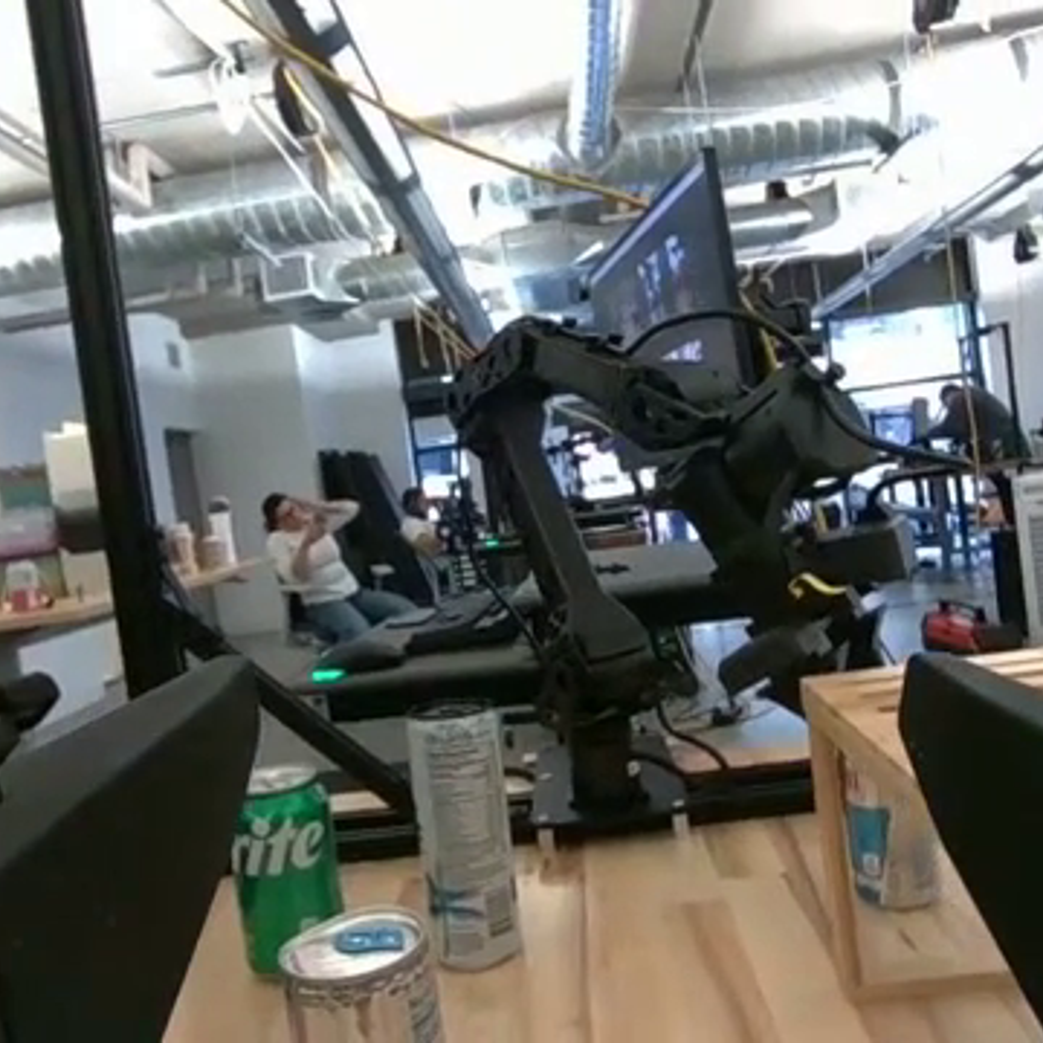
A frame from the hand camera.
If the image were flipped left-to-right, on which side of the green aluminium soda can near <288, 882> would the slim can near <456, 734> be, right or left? left
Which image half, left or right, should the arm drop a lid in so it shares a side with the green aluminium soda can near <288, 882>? left
